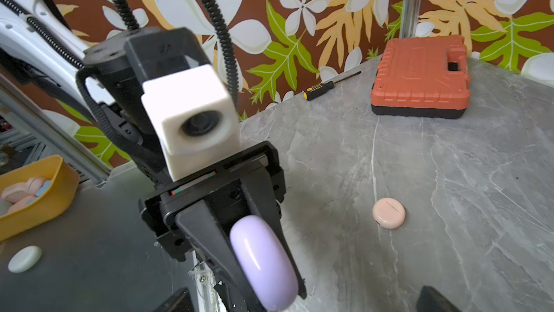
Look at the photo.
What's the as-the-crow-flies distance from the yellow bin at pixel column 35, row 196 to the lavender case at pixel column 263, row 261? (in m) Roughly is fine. 0.74 metres
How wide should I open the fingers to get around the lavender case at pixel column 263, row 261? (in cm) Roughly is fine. 2 centimetres
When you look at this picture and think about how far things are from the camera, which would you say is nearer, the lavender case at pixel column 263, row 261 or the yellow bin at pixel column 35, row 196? the lavender case
